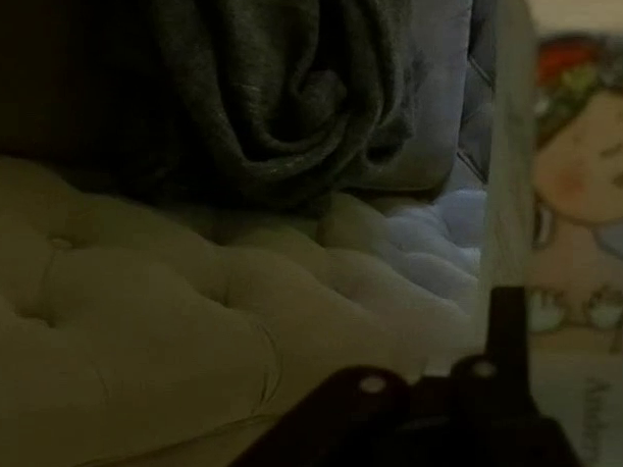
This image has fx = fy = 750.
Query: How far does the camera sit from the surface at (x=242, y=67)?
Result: Roughly 72.3 centimetres from the viewpoint.
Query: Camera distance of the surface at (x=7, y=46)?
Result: Approximately 72.6 centimetres.
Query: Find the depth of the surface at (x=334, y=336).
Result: The camera is 70.2 centimetres from the surface at (x=334, y=336).
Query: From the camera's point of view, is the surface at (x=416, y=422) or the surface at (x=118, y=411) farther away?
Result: It would be the surface at (x=118, y=411).
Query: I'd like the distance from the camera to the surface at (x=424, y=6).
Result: Roughly 109.8 centimetres.
